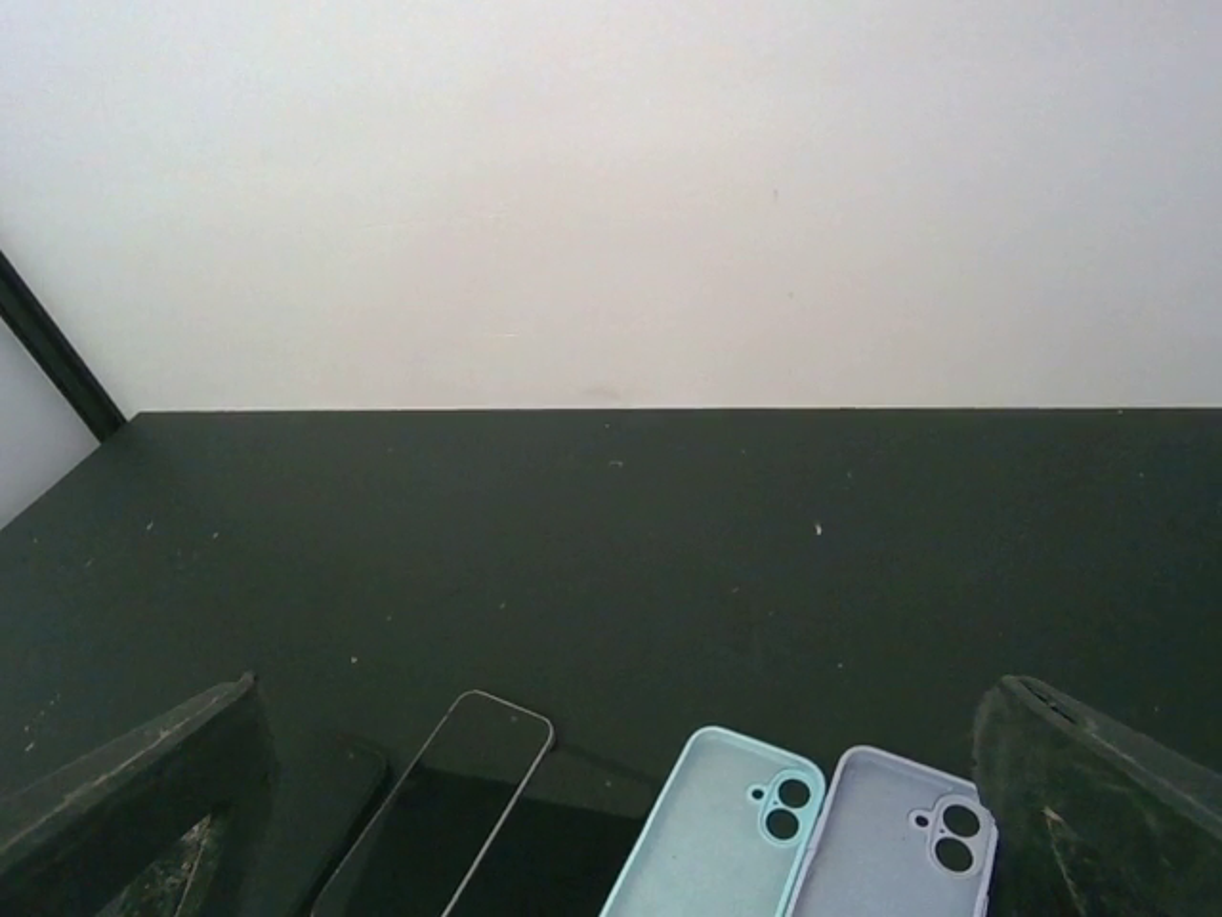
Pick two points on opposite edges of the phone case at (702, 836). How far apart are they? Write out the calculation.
Physical size ≈ 7.6 cm
Opposite edges: (651, 811), (793, 882)
Size in pixels = √((793 - 651)² + (882 - 811)²) = 159 px
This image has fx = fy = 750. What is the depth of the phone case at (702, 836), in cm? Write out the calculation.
Depth = focal length × physical size / size in pixels = 750 × 7.6 / 159 = 35.8 cm
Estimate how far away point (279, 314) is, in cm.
73.1
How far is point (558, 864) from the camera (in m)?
0.376
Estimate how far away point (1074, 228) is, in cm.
49.1
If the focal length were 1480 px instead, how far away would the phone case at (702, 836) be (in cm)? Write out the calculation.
Depth = focal length × physical size / size in pixels = 1480 × 7.6 / 159 = 70.7 cm
